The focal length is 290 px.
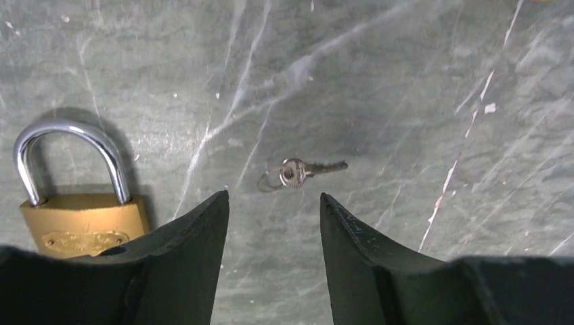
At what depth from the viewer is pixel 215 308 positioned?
23.4 centimetres

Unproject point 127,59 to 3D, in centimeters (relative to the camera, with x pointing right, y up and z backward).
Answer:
(-8.2, 5.4, -14.9)

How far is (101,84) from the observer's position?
0.154 m

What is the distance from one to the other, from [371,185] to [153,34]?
6.10 inches

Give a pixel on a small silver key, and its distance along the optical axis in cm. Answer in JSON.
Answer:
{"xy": [301, 170], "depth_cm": 18.5}

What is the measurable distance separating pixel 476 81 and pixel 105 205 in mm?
230

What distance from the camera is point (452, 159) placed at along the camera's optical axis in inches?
7.54

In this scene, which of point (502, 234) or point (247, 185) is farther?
point (502, 234)

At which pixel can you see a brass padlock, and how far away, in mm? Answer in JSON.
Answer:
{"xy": [77, 217], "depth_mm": 169}

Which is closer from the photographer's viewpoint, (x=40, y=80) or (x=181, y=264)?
(x=181, y=264)

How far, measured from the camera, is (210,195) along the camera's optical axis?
18.8 centimetres

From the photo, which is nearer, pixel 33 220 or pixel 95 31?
pixel 95 31

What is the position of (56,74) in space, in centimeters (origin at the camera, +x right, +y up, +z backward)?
(-11.9, 4.7, -15.0)

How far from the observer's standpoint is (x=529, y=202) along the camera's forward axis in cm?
21.3

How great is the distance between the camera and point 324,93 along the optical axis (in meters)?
0.166

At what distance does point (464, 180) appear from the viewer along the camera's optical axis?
0.199 m

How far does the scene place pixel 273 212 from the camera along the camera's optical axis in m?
0.198

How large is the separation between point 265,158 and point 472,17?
5.39 inches
